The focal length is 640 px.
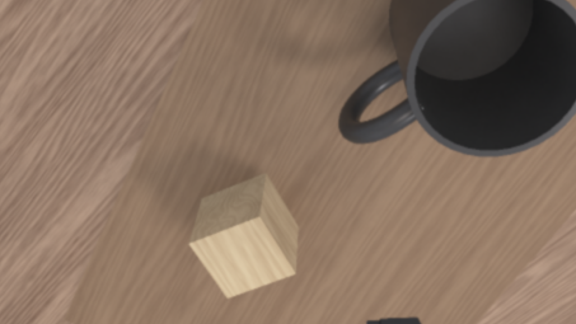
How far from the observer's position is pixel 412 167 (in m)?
0.348

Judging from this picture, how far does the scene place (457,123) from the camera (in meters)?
0.272

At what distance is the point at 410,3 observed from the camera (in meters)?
0.262

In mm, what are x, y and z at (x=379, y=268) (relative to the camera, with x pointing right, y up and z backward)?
(56, -65, -386)

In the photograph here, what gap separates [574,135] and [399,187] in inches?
3.84

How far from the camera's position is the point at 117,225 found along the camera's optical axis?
1.240ft

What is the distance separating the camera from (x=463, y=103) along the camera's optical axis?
292 mm

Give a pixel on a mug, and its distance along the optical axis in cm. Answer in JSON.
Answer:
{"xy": [478, 55], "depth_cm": 30.8}

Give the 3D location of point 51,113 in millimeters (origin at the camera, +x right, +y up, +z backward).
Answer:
(-124, 26, -343)

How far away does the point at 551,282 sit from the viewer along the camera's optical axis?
1.273ft

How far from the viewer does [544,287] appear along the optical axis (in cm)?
39.0

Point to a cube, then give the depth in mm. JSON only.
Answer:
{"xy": [246, 236], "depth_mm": 326}

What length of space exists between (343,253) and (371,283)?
0.098 feet

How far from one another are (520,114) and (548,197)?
105mm

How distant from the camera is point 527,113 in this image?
0.267 m
